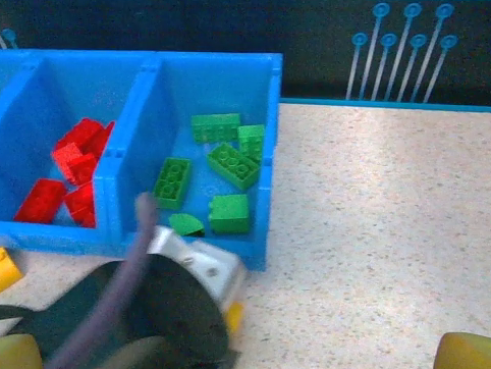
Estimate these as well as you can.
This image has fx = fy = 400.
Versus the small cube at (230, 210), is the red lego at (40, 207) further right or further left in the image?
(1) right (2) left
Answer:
2
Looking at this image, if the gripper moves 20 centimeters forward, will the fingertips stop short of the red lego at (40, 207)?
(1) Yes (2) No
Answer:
1
